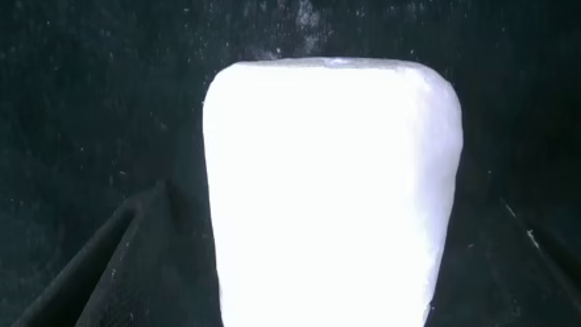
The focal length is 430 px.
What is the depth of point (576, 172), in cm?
11.4
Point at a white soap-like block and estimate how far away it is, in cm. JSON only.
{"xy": [333, 129], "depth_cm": 9.0}
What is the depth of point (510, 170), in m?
0.11
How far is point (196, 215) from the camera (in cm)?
11.9
